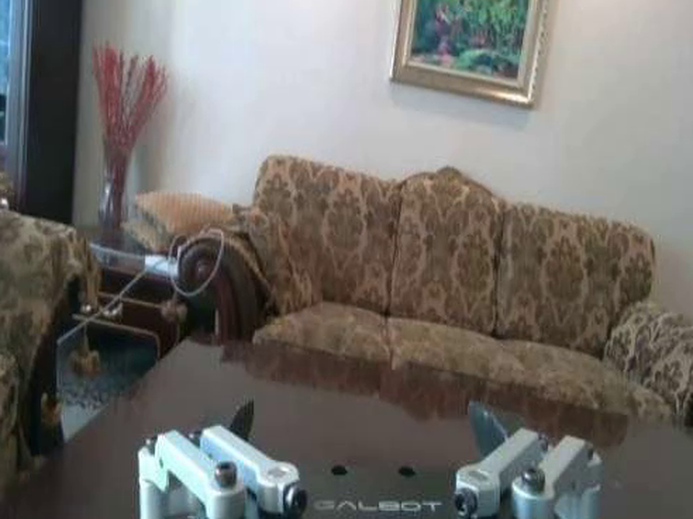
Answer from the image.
**Question:** Can you see whether the spot at x=533, y=242 or the spot at x=437, y=369 is farther from the camera? Answer in a sentence.
**Answer:** It's the spot at x=533, y=242.

**Question:** Measure the spot at x=479, y=31 to the spot at x=197, y=38, straight line. Give it in metres. Tell me briefly.
**Answer:** Approximately 1.62 m.

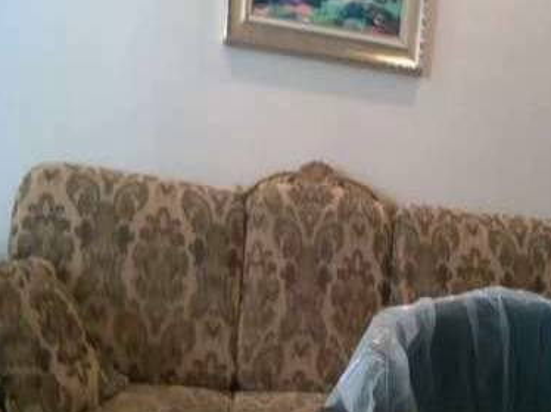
**Question:** Can you see whether the spot at x=229, y=196 or the spot at x=455, y=89 is farther from the camera? Answer in a sentence.
**Answer:** It's the spot at x=455, y=89.

**Question:** Measure the spot at x=236, y=409 to the spot at x=86, y=31, straight line. Give it in metres. Tell me briefly.
**Answer:** Approximately 1.25 m.

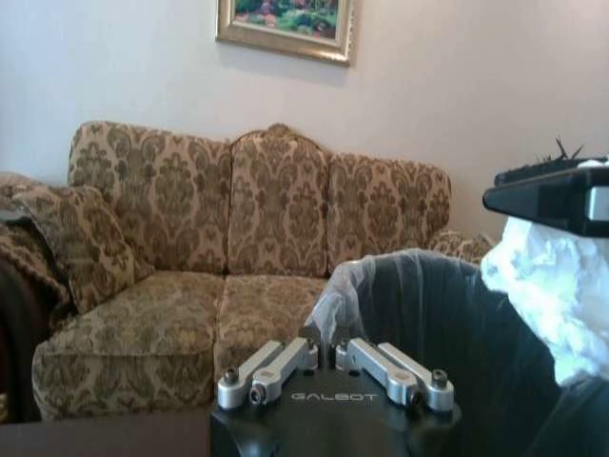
**Question:** Can you see whether the spot at x=282, y=251 or the spot at x=454, y=39 is farther from the camera? Answer in a sentence.
**Answer:** It's the spot at x=454, y=39.

**Question:** Measure the spot at x=368, y=76 to the spot at x=503, y=20, straight line. Give it in metres. Tell me briefly.
**Answer:** Approximately 1.03 m.

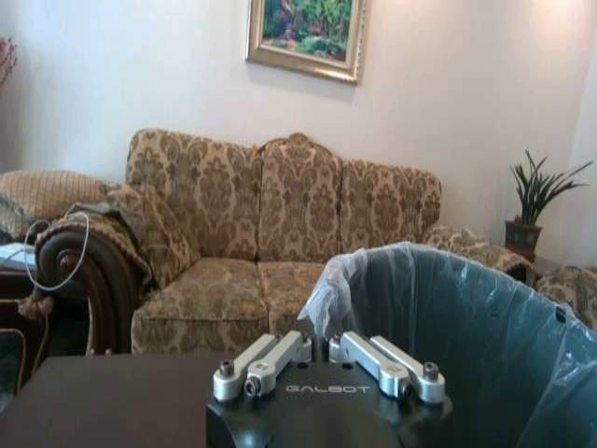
**Question:** Can you see whether the spot at x=321, y=68 or the spot at x=185, y=299 is farther from the camera? Answer in a sentence.
**Answer:** It's the spot at x=321, y=68.

**Question:** Measure the spot at x=185, y=299 to the spot at x=414, y=231, straight line. Give it in metres. Tell me briefly.
**Answer:** Approximately 1.55 m.

